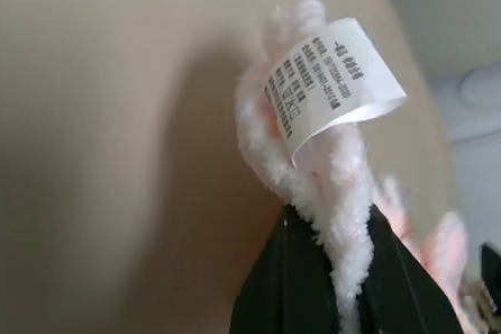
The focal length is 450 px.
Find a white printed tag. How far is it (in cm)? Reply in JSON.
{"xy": [331, 87], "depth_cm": 8.9}
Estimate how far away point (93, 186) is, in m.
0.09
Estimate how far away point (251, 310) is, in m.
0.06
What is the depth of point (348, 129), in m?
0.08
